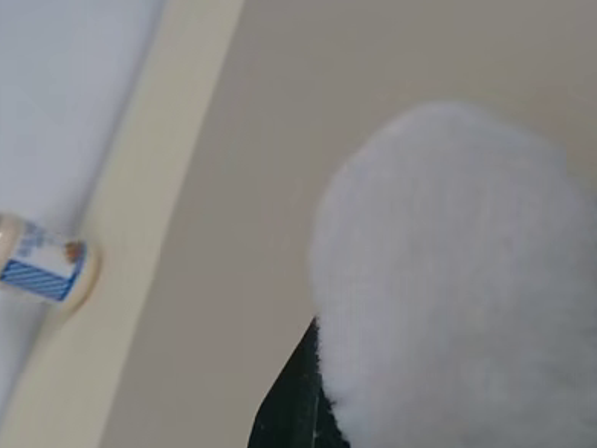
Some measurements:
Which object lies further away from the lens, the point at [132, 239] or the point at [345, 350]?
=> The point at [132, 239].
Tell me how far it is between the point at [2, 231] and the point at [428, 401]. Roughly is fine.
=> Roughly 518 millimeters.
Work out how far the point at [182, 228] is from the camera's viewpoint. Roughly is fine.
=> Close to 457 millimeters.
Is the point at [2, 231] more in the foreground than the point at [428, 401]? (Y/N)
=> N
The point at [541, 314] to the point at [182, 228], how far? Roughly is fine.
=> 411 millimeters or so.
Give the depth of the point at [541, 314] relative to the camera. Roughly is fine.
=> Its depth is about 61 millimeters.
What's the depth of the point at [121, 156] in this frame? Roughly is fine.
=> The point at [121, 156] sits about 660 millimeters away.
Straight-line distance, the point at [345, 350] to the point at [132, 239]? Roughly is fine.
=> 480 millimeters or so.
